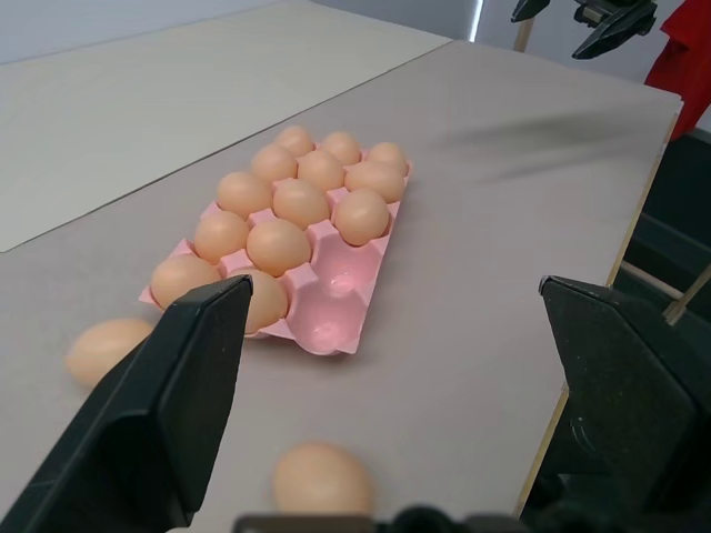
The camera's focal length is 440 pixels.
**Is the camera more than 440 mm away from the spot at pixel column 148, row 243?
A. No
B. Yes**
A

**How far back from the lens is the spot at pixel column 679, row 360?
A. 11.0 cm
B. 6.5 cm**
B

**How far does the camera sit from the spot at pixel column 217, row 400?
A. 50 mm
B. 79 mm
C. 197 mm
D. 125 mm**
B

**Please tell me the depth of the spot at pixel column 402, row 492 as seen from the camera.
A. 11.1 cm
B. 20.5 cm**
B

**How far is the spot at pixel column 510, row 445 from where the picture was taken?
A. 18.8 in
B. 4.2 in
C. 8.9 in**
C

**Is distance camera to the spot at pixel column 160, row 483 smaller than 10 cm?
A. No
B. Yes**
B

